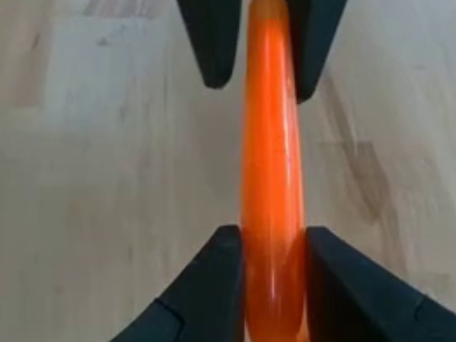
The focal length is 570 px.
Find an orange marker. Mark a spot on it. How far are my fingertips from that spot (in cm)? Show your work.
Where the fingertips would meet: at (283, 257), depth ≈ 10.9 cm
Orange marker: at (273, 210), depth ≈ 11.0 cm
Ahead = object depth − fingertip depth = 11.0 − 10.9 = 0.1 cm
Right of the fingertips ≈ -0.2 cm
Down from the fingertips ≈ -0.9 cm
Straight-line distance = √(ahead² + right² + down²) = √(0.1² + (-0.2)² + (-0.9)²) = 0.9 cm
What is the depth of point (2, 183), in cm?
16.6
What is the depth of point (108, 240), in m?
0.159
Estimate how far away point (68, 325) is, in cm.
14.3
